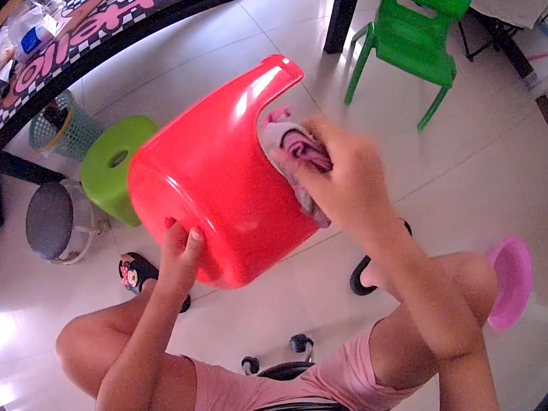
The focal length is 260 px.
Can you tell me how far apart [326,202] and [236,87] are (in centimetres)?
18.4

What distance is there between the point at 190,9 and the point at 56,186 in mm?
635

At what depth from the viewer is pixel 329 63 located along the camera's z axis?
812 mm

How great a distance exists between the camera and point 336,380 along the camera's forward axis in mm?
390

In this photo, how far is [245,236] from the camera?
0.974 ft

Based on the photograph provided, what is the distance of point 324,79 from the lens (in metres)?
0.820

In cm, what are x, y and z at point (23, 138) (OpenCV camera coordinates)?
(-81.6, -23.3, 54.5)

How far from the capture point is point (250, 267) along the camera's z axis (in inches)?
12.21

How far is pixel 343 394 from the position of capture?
0.361 meters

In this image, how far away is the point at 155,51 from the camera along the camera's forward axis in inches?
31.84

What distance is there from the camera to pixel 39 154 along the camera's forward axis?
568 mm

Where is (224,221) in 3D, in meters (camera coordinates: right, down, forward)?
(-0.055, 0.018, 0.287)

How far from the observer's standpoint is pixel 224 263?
29.7 cm

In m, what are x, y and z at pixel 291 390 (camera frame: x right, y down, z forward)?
(0.041, 0.347, 0.405)
